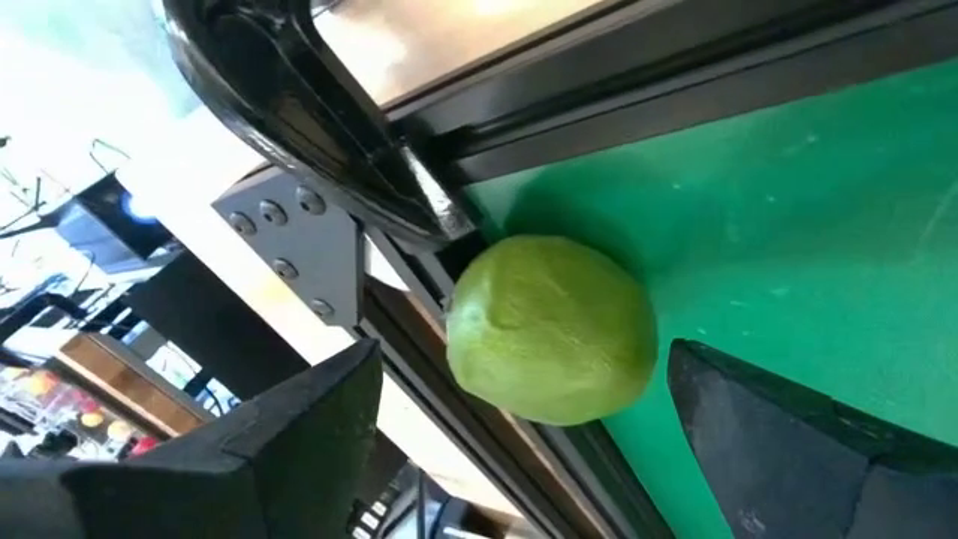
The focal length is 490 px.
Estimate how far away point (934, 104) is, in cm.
7.7
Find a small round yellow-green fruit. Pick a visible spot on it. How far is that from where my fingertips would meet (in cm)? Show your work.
Where the fingertips would meet: at (528, 359), depth: about 11.0 cm
Small round yellow-green fruit: at (553, 330), depth: about 10.3 cm
Forward = object depth - fingertip depth = 10.3 - 11.0 = -0.7 cm
Right of the fingertips: about 0.5 cm
Down from the fingertips: about -0.7 cm
Total distance = sqrt(forward^2 + right^2 + down^2) = sqrt((-0.7)^2 + 0.5^2 + (-0.7)^2) = 1.1 cm
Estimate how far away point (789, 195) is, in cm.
9.8
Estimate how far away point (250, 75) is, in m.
0.09
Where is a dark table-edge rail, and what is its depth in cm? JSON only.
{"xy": [509, 144], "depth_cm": 9.5}
